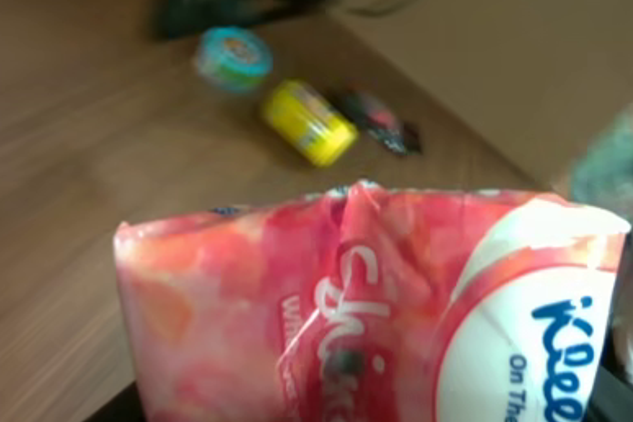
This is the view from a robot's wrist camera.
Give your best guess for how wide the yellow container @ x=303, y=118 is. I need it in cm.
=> approximately 6.0 cm
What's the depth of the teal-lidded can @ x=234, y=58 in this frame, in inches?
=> approximately 22.7 in
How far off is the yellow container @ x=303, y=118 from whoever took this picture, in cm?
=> approximately 55.9 cm
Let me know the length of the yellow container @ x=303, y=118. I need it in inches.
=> approximately 3.8 in
